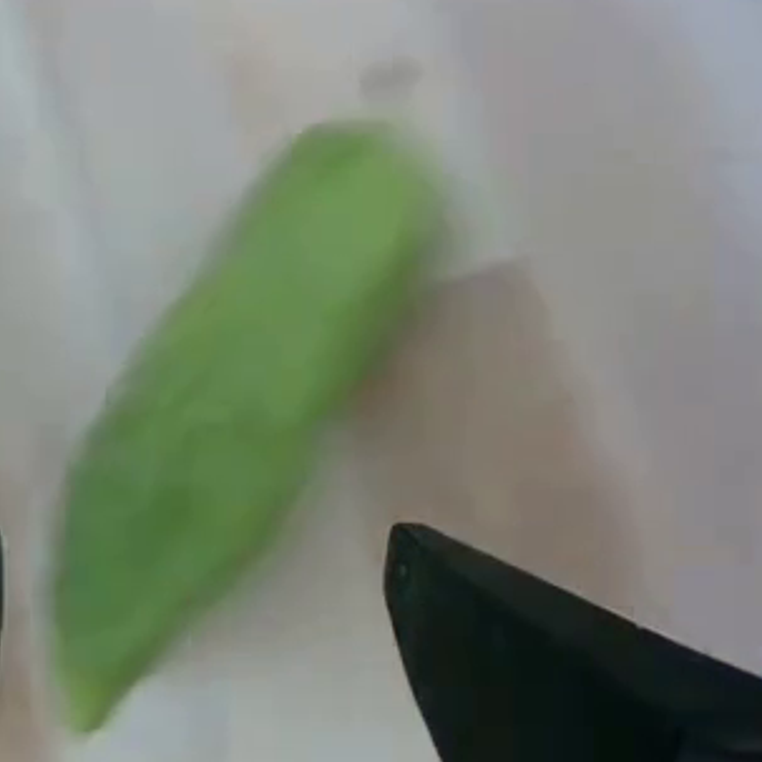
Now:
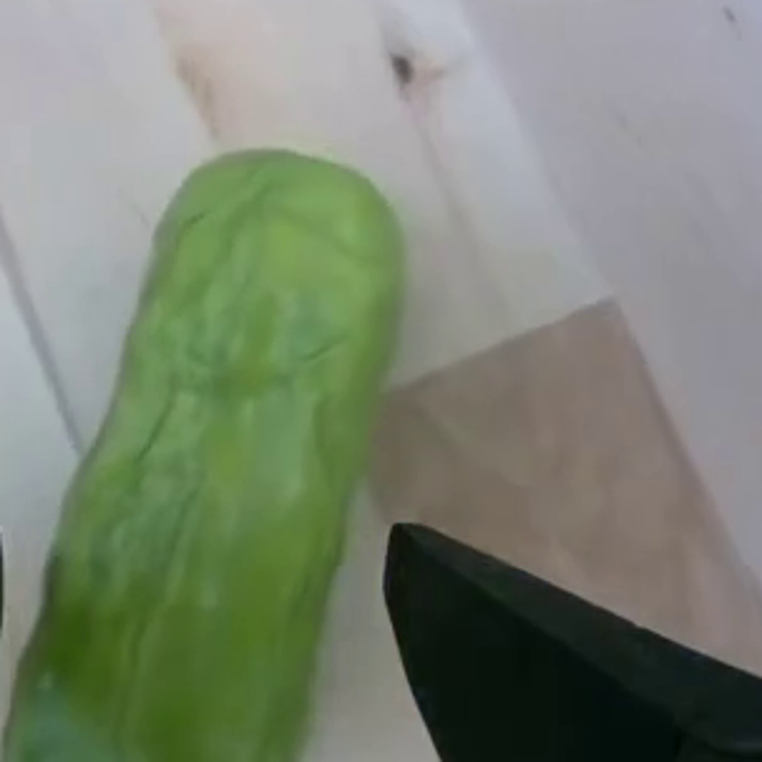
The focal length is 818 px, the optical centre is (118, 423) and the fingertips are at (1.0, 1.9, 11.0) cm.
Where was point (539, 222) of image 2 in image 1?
[476, 195]
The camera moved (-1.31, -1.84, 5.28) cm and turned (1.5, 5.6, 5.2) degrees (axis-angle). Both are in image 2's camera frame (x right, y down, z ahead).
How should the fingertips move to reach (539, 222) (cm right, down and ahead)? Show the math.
Match in image 1: (476, 195)
Lens distortion: small
Corrected for the turn = (476, 195) rotated by (-1.5, -5.6, -5.2) degrees = (362, 199)
Disparity in x = 362 − 539 = -177 px
Pixels from centre = 362 − 118 = 244 px
Depth = (focal length × move right − pixels from centre × move ahead) ÷ disparity = (818 × (-1.31) − 244 × 5.28) ÷ (-177) = (-1071.58 − 1288.32) ÷ (-177) = -2359.9 ÷ (-177) = 13.3 cm
Right of the camera = (x − centre x) × depth ÷ focal length = (539 − 118) × 13.3 ÷ 818 = 6.8 cm
Down from the camera = (y − centre y) × depth ÷ focal length = (222 − 423) × 13.3 ÷ 818 = -3.3 cm
Offset = (right, down, depth) − fingertips = (6.8, -3.3, 13.3) − (1.0, 1.9, 11.0) = (5.8, -5.2, 2.3) cm
Is that point where the fingertips would close? no
